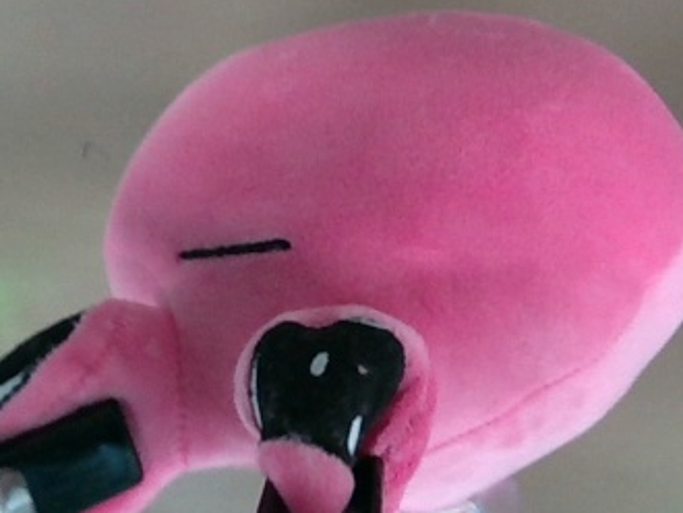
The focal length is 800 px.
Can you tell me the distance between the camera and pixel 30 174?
2.363 feet

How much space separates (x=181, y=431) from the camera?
17.3 cm

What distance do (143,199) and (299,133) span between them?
43mm

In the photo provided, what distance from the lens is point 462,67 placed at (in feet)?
0.65

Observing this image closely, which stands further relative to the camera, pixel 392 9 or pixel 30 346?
pixel 392 9

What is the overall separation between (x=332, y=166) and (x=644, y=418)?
488 millimetres

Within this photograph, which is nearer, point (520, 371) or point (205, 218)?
point (520, 371)

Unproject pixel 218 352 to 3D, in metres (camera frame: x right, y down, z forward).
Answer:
(-0.026, 0.020, 0.176)

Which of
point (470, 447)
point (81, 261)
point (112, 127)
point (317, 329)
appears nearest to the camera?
point (317, 329)

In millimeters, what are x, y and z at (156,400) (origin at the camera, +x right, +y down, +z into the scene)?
(-38, 30, 171)

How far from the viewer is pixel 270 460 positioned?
136 mm

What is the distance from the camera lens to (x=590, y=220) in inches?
7.13

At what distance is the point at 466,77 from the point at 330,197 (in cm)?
4.7

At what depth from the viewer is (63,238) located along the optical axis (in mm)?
752

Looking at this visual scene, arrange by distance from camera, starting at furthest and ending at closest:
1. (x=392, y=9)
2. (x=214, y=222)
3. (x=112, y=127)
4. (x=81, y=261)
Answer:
(x=81, y=261) → (x=112, y=127) → (x=392, y=9) → (x=214, y=222)

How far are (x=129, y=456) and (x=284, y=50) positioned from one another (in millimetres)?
116

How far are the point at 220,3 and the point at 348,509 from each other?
47.0 centimetres

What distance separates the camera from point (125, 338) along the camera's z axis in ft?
0.57

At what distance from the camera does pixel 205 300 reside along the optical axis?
0.599 ft

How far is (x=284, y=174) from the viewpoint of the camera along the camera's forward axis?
0.19m

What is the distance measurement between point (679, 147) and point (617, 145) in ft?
0.06

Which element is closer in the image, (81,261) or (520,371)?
(520,371)

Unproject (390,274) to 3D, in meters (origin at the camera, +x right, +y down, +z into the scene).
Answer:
(0.011, 0.004, 0.173)
